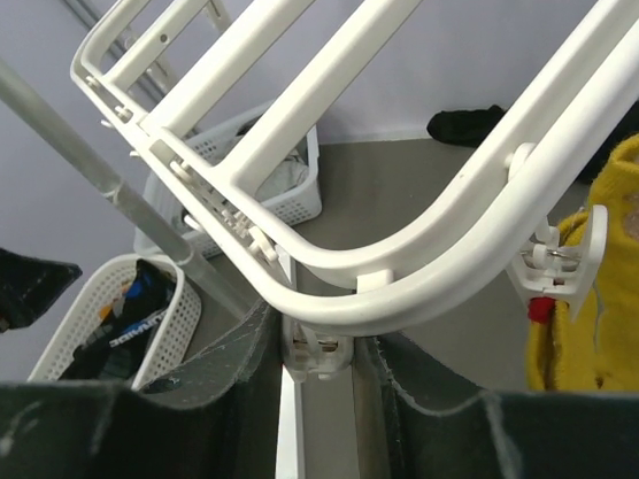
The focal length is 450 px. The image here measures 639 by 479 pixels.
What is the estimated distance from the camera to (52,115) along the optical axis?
1.050ft

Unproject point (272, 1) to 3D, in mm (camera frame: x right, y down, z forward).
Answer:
(-23, -119, 224)

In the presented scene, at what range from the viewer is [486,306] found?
548 millimetres

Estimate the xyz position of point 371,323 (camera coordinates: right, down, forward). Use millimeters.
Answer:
(11, 17, 93)

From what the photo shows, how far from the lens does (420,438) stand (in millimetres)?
47

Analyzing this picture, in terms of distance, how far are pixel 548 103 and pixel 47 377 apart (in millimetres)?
844

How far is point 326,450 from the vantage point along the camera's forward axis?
0.534 metres

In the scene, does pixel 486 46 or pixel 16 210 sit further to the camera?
pixel 16 210

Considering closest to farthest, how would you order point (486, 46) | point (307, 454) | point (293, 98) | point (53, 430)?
point (53, 430) → point (293, 98) → point (307, 454) → point (486, 46)

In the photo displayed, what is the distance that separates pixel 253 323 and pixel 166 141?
0.119 meters

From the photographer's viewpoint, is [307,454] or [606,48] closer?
[606,48]

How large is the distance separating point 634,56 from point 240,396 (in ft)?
0.340

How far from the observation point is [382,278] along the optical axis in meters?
0.098

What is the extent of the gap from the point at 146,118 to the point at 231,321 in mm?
531

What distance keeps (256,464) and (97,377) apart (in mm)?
684

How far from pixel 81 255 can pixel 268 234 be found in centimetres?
85.0

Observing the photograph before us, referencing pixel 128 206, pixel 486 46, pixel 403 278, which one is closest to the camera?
pixel 403 278

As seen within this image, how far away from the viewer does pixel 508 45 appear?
0.606 meters

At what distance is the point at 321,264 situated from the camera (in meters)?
0.105

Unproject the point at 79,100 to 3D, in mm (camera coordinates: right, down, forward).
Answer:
(-443, -257, 835)

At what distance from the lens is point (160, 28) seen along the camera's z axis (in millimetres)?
276

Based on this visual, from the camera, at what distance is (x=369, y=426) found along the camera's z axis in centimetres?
8.8

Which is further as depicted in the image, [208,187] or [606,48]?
[208,187]
